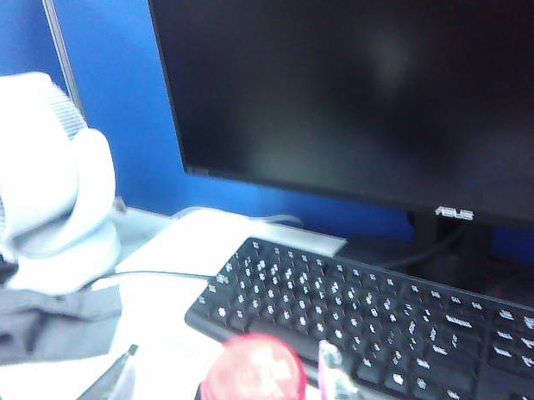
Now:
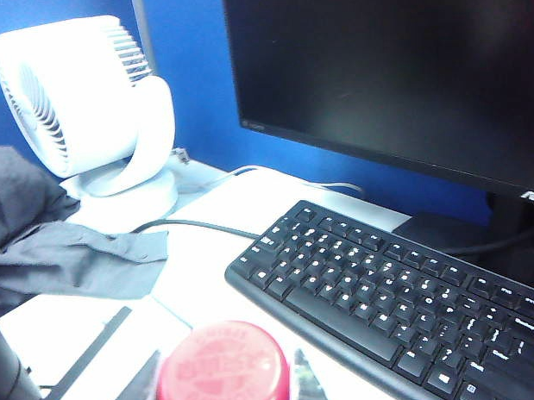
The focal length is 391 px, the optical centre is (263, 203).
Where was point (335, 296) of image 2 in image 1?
[293, 322]
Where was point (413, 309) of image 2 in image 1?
[363, 324]
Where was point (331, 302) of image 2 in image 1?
[290, 328]
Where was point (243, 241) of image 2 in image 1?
[199, 283]
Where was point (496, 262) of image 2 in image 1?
[423, 271]
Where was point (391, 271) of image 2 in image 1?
[339, 292]
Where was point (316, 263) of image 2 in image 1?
[271, 293]
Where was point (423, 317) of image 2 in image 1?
[372, 329]
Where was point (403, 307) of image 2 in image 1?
[354, 323]
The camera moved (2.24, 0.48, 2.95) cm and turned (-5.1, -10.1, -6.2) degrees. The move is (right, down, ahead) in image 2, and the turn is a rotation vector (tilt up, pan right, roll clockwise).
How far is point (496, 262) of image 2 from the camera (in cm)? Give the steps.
Same point in image 1: (423, 271)
Lens distortion: small
With the camera's turn undone = (423, 271) rotated by (5.1, 10.1, 6.2) degrees = (500, 262)
Parallax in x = 500 - 496 = 4 px, too small to triangulate
Depth by eye ≈ 37.4 cm
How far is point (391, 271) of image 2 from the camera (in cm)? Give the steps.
Same point in image 1: (339, 292)
Lens distortion: small
With the camera's turn undone = (339, 292) rotated by (5.1, 10.1, 6.2) degrees = (403, 271)
Parallax in x = 403 - 391 = 12 px
Pixels from centre = 403 - 263 = 140 px
Depth = (focal length × move right - pixels from centre × move ahead) / parallax = (391 × 2.24 - 140 × 2.95) / 12 = (875.84 - 413) / 12 = 462.84 / 12 = 38.6 cm
